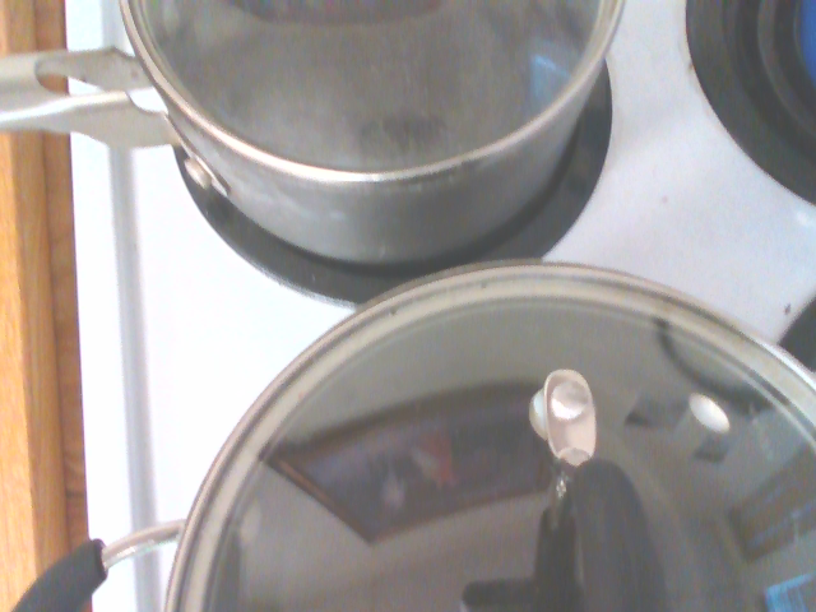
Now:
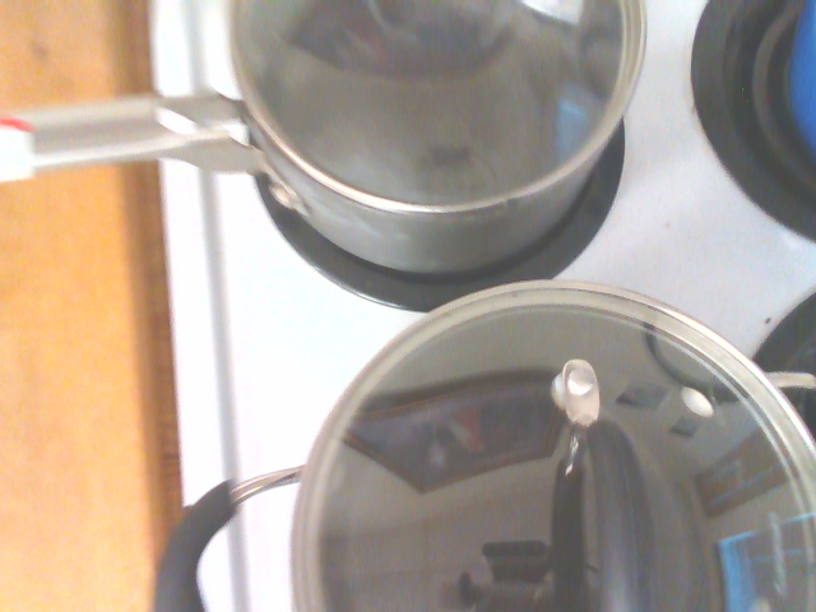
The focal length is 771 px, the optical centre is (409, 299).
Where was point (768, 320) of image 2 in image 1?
[787, 310]
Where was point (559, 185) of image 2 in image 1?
[528, 144]
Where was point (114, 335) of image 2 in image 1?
[4, 348]
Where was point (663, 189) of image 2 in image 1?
[658, 159]
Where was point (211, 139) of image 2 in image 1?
[102, 103]
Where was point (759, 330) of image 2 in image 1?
[777, 322]
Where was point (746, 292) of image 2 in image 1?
[760, 277]
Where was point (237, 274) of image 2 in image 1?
[157, 272]
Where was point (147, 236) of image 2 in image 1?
[48, 229]
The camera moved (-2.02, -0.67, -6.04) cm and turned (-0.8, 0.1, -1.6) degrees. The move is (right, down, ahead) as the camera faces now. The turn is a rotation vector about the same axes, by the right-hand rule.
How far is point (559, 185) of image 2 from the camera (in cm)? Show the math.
In image 1: (528, 144)
Lens distortion: small
Without the rotation = (528, 144) rotated by (0.8, -0.1, 1.6) degrees = (531, 136)
Disparity in y = 136 - 185 = -49 px
Pixels from centre = 136 - 299 = -163 px
Depth = (focal length * move down - pixels from centre * move ahead) / disparity = (771 * (-0.67) - (-163) * (-6.04)) / (-49) = (-516.57 - 984.52) / (-49) = -1501.09 / (-49) = 30.6 cm
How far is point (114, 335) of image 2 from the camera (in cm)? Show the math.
In image 1: (4, 348)
Lens distortion: small
Without the rotation = (4, 348) rotated by (0.8, -0.1, 1.6) degrees = (1, 326)
Disparity in x = 1 - 114 = -113 px
Pixels from centre = 1 - 409 = -408 px
Depth = (focal length * move right - pixels from centre * move ahead) / disparity = (771 * (-2.02) - (-408) * (-6.04)) / (-113) = (-1557.42 - 2464.32) / (-113) = -4021.74 / (-113) = 35.6 cm
